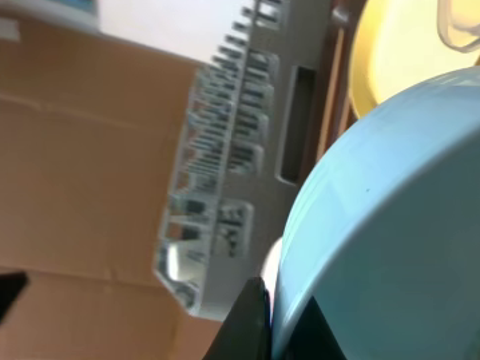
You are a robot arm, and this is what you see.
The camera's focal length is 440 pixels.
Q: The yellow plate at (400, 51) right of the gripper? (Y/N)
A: Y.
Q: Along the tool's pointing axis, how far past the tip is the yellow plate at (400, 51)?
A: About 309 mm.
